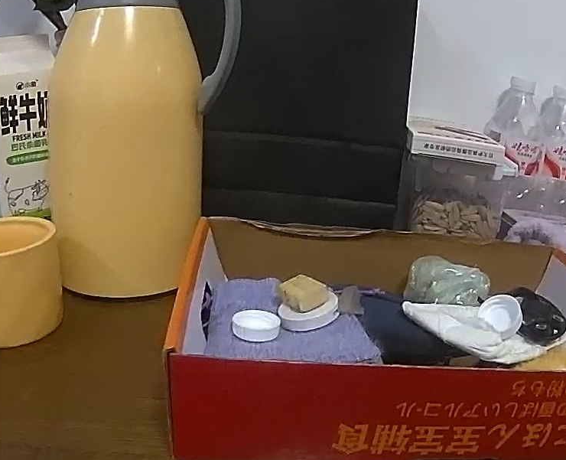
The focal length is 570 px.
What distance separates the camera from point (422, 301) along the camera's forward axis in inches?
17.79

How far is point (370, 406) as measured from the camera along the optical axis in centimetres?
27.4

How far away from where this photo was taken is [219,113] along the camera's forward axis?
595mm

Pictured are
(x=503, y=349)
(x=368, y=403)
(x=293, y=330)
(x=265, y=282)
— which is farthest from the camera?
(x=265, y=282)

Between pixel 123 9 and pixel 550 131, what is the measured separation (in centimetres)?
52.0

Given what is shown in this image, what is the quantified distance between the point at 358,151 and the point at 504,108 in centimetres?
22.7

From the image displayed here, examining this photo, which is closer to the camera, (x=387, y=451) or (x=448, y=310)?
(x=387, y=451)

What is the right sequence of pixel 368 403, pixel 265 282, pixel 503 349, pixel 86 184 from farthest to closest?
pixel 86 184, pixel 265 282, pixel 503 349, pixel 368 403

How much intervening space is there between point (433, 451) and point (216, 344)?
14.3cm

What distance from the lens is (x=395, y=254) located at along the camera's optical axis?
1.607 feet

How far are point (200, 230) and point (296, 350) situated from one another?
0.484 feet

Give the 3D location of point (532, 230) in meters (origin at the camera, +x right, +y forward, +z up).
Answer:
(0.248, 0.534, 0.008)

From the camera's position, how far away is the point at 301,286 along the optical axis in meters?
0.365

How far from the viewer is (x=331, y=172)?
1.971ft

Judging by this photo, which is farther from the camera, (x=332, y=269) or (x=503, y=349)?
(x=332, y=269)

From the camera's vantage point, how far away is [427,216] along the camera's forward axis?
0.601 metres

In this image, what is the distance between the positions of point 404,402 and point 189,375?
0.109 metres

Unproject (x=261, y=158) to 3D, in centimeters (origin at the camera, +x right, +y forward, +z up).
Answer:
(-2.3, 60.1, 7.6)

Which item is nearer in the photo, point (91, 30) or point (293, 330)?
point (293, 330)

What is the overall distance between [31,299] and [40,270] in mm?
22

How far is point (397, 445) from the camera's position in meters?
0.285

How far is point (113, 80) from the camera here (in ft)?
1.402

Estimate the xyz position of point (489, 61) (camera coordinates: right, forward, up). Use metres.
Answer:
(0.258, 0.672, 0.222)
